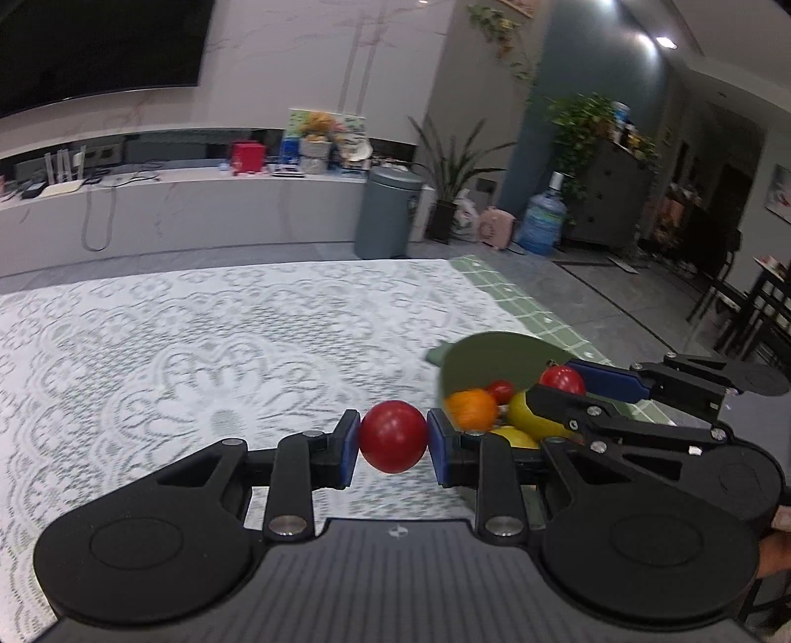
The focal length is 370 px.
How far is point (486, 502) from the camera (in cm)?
6.9
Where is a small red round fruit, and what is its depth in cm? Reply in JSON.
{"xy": [393, 436], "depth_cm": 13.9}
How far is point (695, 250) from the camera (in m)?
3.682
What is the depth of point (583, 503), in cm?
6.2
